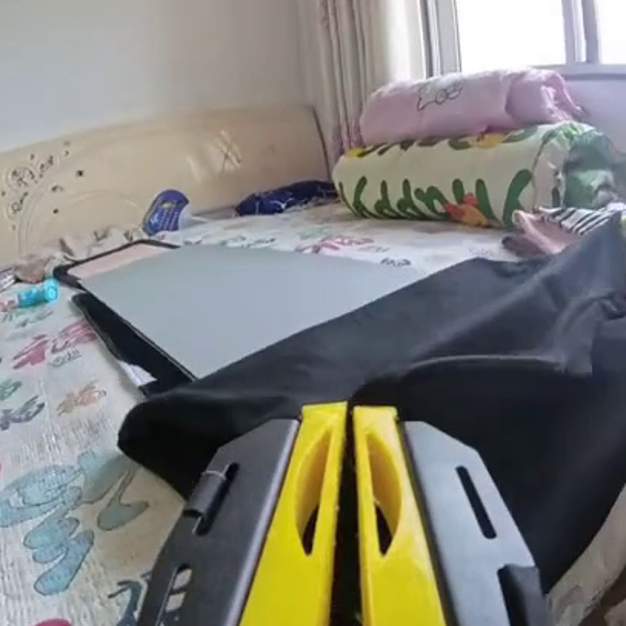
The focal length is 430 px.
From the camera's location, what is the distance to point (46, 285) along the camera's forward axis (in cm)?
153.0

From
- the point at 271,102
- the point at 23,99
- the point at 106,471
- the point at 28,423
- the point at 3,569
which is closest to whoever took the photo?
the point at 3,569

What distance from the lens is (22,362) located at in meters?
0.894

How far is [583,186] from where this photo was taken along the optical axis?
4.678ft

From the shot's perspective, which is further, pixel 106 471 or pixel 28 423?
pixel 28 423

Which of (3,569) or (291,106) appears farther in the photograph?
(291,106)

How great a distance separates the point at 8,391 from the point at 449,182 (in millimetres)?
1636

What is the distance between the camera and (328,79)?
3155mm

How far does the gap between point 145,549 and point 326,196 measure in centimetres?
302.9

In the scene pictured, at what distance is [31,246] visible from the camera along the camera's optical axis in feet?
8.267

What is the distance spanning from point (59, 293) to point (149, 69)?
6.936 ft

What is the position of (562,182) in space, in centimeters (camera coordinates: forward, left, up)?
(138.7, -87.8, 50.6)

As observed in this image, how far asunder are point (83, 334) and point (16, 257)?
205.3 cm

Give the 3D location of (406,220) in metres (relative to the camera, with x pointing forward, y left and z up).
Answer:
(1.983, -0.428, 0.438)

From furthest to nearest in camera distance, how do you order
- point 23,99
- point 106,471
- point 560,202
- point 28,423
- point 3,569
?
point 23,99, point 560,202, point 28,423, point 106,471, point 3,569

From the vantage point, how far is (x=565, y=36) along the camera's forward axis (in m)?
2.014

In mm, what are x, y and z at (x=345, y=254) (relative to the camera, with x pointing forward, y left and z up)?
(1297, -94, 176)

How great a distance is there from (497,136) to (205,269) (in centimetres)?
122.2

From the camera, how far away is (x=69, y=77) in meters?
2.568

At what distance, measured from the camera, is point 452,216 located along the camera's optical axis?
1.760m

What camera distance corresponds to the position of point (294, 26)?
346.8cm

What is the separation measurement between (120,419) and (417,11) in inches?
132.34

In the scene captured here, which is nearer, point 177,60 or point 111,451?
point 111,451
